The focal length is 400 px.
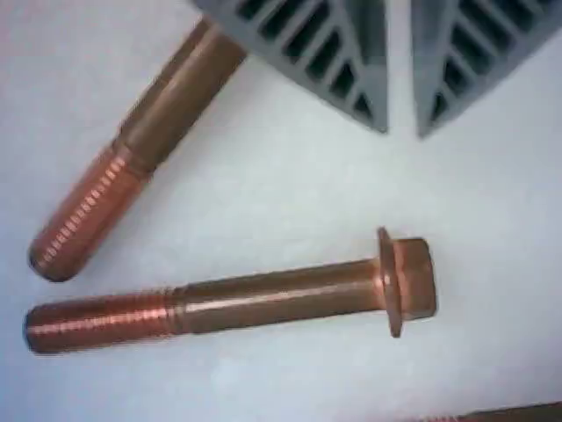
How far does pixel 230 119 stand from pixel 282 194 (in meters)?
0.042

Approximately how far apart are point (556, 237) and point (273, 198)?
0.372ft

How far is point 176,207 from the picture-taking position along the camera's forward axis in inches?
6.66

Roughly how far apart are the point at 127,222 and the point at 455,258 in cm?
13.5

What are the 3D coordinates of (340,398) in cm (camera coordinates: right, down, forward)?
(2.5, 7.1, 14.9)

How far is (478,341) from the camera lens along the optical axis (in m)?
0.151

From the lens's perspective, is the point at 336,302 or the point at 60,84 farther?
the point at 60,84

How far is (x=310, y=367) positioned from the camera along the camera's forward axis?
152 millimetres

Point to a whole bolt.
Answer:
(229,300)

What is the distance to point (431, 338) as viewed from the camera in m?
0.152

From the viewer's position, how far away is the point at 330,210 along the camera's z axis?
166 mm

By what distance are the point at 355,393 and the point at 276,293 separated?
51 mm

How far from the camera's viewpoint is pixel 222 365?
153mm

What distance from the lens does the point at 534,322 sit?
0.153 m

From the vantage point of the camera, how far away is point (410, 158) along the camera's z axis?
0.170 meters

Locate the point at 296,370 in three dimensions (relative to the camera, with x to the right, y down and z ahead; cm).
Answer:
(0.9, 6.2, 15.2)
